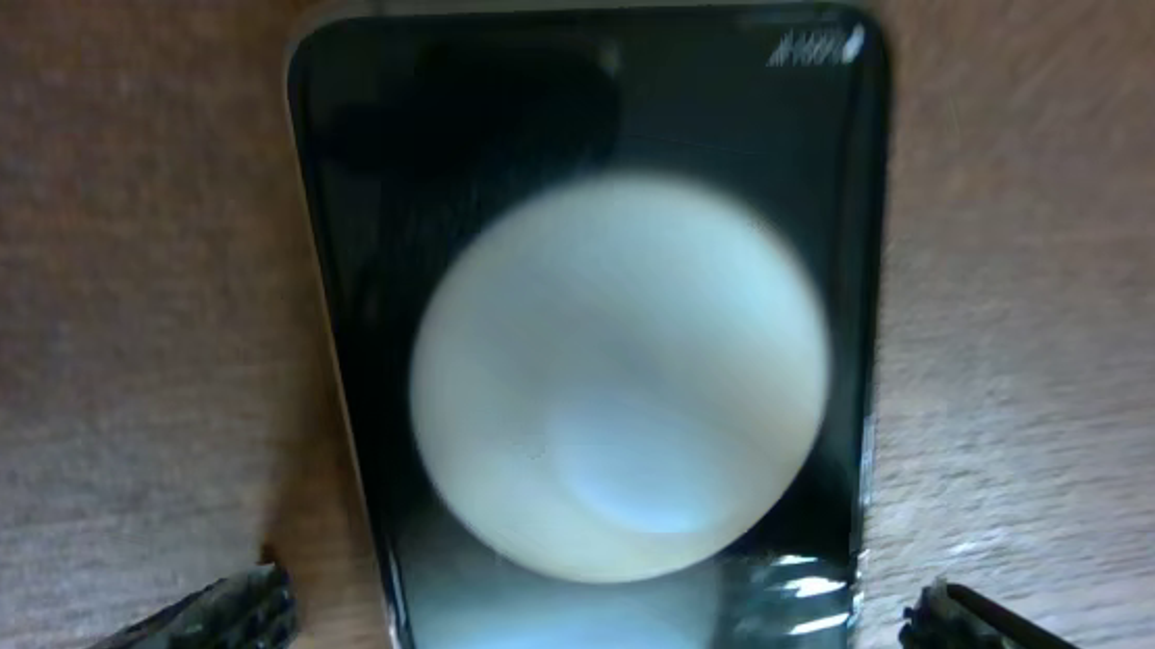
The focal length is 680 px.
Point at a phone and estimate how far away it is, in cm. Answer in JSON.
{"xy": [473, 105], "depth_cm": 8.3}
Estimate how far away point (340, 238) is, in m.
0.085
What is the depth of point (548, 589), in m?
0.103
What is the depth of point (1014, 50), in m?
0.097
